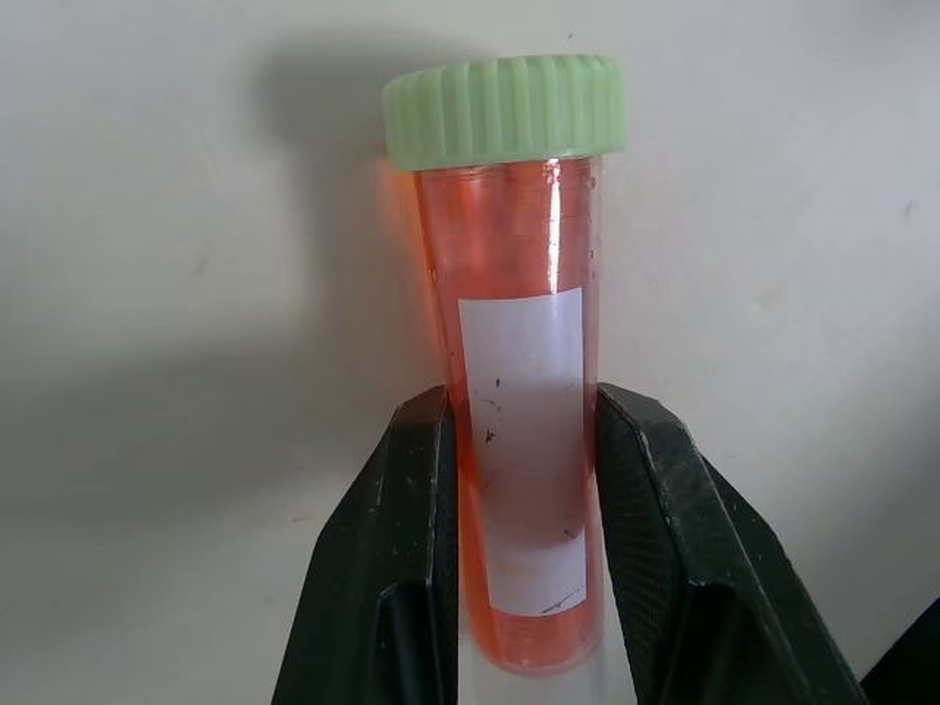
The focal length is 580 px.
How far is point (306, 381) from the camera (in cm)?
10.0
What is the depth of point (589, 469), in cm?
9.6
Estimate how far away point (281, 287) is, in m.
0.094
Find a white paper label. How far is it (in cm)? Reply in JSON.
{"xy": [523, 439], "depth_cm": 8.7}
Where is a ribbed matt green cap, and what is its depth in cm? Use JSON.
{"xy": [505, 107], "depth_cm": 7.0}
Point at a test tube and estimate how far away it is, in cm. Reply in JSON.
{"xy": [517, 483], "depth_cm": 9.0}
